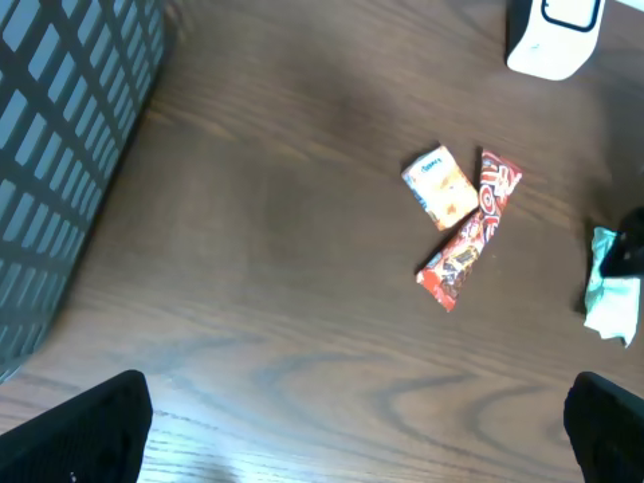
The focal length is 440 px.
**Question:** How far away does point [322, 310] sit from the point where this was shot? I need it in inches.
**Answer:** 16.6 inches.

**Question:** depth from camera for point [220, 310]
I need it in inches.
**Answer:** Its depth is about 16.1 inches.

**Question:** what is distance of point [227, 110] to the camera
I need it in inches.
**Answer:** 17.5 inches, roughly.

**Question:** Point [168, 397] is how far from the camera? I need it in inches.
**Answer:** Roughly 15.3 inches from the viewpoint.

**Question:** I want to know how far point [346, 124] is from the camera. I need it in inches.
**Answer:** 18.3 inches, roughly.

